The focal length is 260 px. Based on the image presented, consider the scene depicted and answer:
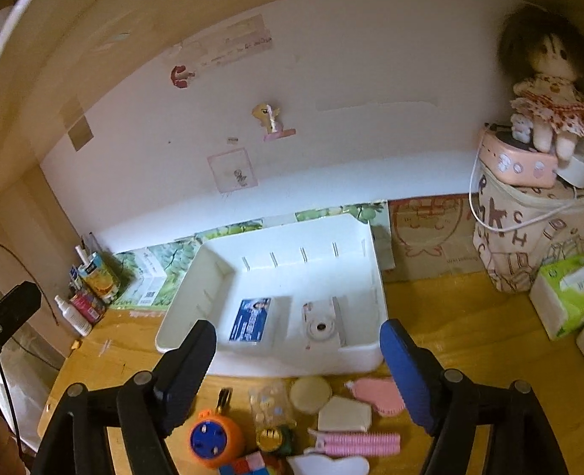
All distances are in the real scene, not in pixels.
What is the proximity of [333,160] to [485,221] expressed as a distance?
0.822 feet

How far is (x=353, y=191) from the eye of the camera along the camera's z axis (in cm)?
41.9

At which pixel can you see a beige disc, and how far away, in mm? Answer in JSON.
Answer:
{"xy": [310, 394], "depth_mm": 302}

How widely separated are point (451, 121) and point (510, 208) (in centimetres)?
15.3

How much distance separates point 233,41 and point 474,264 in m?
0.54

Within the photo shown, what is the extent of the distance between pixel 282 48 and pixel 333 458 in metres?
0.53

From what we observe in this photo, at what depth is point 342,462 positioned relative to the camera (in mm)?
220

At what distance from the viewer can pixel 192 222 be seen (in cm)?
51.6

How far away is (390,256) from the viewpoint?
0.47 metres

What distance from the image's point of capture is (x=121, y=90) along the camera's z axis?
0.34m

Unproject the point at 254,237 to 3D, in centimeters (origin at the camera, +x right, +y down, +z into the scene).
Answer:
(-7.1, -0.1, 49.7)

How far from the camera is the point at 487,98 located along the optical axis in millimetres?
267

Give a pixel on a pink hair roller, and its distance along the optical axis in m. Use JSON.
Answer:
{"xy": [358, 444], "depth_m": 0.234}

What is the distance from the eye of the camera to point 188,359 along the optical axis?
0.276ft

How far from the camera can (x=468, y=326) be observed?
0.33m

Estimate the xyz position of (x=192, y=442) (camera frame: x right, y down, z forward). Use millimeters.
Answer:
(-132, 260, 244)

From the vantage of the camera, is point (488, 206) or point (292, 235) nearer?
point (488, 206)

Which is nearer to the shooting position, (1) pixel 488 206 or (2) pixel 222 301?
(1) pixel 488 206

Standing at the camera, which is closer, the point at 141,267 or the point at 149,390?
the point at 149,390
